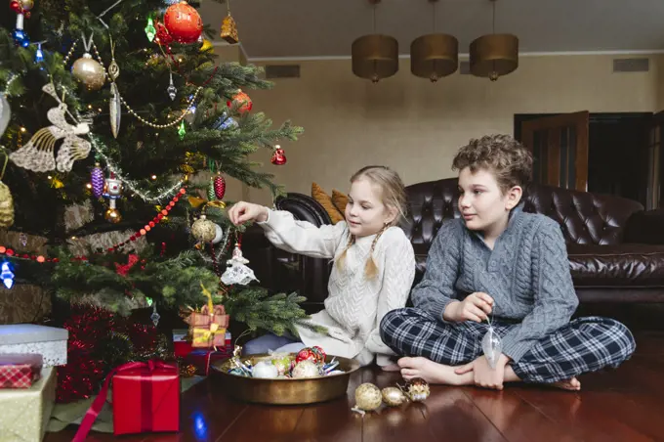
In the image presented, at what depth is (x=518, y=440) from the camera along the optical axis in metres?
1.17

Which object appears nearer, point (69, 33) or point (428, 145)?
point (69, 33)

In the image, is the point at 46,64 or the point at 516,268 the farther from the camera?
the point at 516,268

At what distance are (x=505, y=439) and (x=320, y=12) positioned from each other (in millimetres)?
4414

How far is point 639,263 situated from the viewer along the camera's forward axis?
8.34 feet

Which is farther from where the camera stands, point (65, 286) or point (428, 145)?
point (428, 145)

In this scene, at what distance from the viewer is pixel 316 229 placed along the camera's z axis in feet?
6.53

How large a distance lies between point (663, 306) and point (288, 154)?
401 cm

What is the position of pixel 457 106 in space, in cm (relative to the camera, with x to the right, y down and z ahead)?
(142, -130, 611)

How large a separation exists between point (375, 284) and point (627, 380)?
0.86 m

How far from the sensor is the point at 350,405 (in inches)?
56.0

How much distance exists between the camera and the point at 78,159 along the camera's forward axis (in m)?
1.33

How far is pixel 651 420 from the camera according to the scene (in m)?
1.34

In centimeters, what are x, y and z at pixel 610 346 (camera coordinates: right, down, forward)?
(79, 36, 153)

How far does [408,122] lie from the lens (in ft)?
20.1

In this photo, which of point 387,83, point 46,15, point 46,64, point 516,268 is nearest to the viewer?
point 46,64

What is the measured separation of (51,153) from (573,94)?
604 cm

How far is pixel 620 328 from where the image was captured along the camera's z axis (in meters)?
1.56

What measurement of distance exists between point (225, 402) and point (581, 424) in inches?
35.2

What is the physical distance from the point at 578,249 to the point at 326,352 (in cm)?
150

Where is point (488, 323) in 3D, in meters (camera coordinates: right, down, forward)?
(0.50, 0.32, 1.71)

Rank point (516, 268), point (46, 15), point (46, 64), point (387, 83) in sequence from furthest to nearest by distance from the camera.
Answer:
1. point (387, 83)
2. point (516, 268)
3. point (46, 15)
4. point (46, 64)

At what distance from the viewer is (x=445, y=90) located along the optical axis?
241 inches
